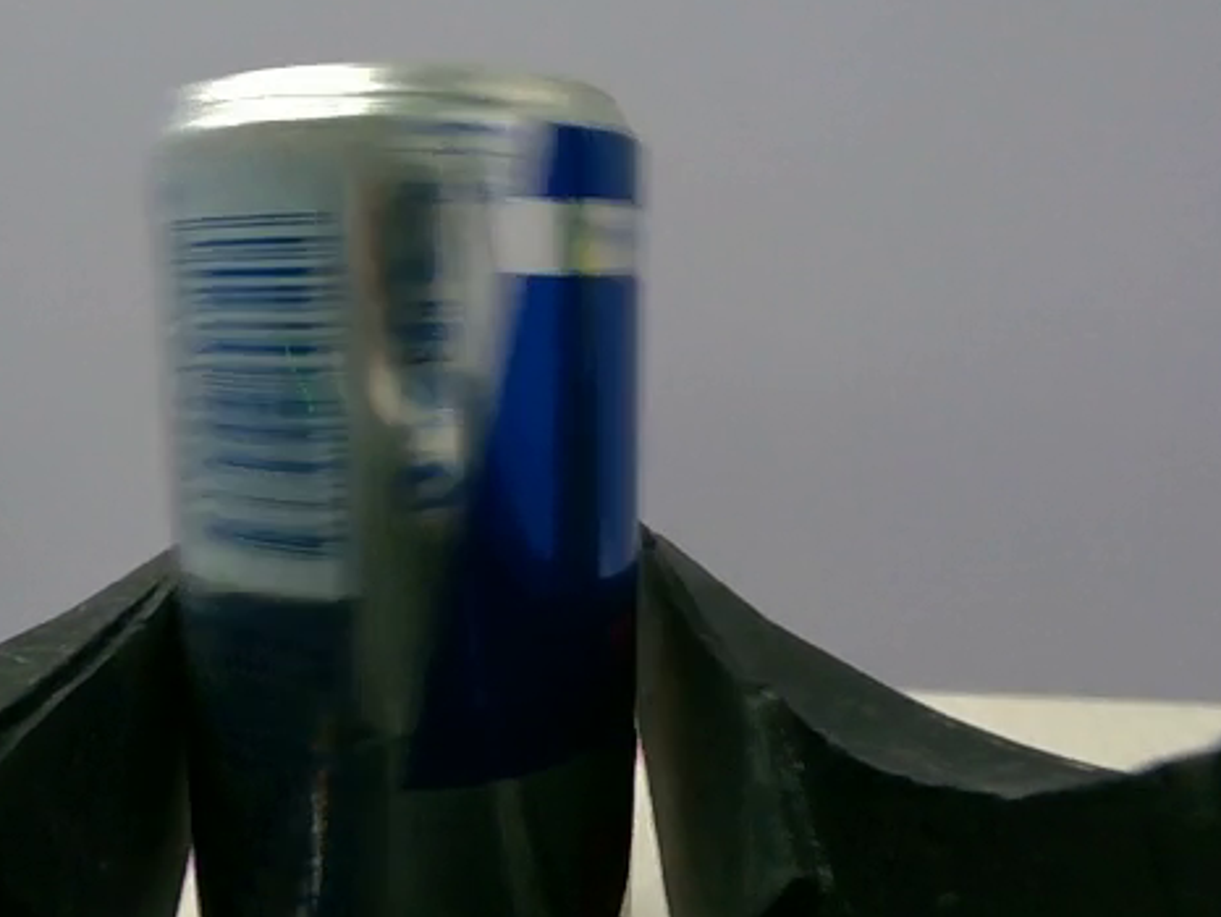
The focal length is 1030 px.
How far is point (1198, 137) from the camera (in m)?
0.381
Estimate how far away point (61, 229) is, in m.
0.489
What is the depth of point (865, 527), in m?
0.432
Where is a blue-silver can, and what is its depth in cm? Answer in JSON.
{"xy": [399, 284], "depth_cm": 10.2}
